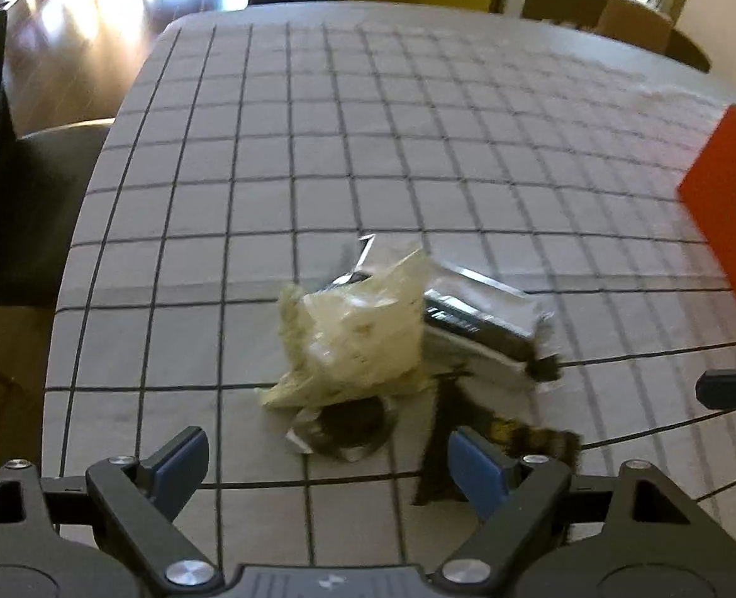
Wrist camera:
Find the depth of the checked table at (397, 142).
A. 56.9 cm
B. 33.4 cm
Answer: B. 33.4 cm
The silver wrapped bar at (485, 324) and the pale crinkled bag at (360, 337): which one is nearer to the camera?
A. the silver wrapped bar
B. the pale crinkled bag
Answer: B. the pale crinkled bag
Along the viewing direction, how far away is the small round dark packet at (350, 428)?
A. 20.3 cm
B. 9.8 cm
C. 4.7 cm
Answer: A. 20.3 cm
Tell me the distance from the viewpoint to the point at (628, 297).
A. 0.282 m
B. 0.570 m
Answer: A. 0.282 m
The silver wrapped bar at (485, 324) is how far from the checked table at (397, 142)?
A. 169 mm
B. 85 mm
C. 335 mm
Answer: A. 169 mm
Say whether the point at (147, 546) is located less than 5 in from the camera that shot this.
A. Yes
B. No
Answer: A. Yes
